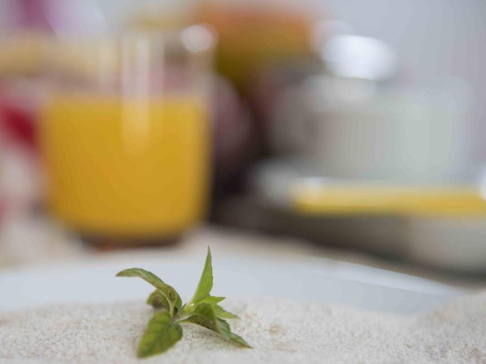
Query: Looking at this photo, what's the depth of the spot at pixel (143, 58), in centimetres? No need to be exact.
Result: approximately 49 centimetres
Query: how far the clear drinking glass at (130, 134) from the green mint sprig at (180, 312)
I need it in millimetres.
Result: approximately 241 millimetres
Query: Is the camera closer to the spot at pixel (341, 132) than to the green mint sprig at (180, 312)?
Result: no
